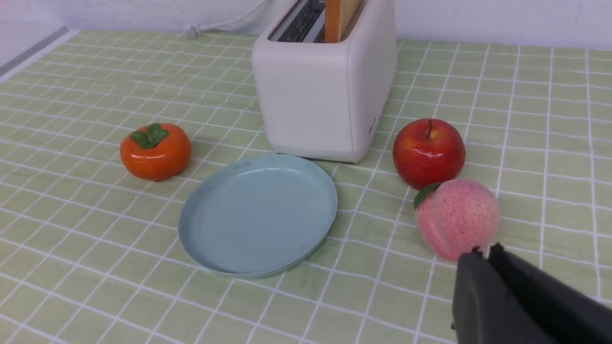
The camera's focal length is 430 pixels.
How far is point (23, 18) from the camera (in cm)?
118.2
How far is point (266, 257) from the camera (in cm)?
48.0
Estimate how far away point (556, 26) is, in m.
0.696
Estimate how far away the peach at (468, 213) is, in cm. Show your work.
True size: about 7.7 cm
Edge pixels: (423, 237), (496, 199)
Size in the image = sqrt((496 - 423)^2 + (237 - 199)^2) = 82 px
Depth = focal length * true size / size in the image = 430 * 7.7 / 82 = 40.4 cm
